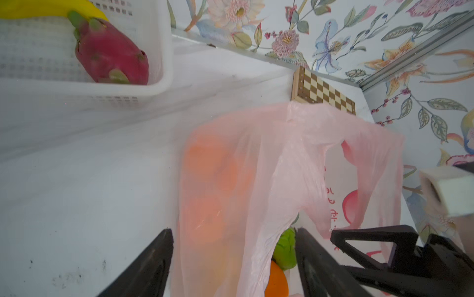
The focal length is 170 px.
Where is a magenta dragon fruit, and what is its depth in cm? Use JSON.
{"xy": [114, 61], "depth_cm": 22.5}
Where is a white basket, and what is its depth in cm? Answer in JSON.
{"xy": [42, 68], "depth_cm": 25.7}
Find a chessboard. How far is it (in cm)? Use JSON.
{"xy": [311, 90], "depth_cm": 49.4}
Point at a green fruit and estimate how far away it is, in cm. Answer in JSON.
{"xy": [284, 257], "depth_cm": 25.6}
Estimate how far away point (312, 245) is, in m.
0.08
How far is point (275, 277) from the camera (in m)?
0.25
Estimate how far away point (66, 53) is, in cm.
27.6
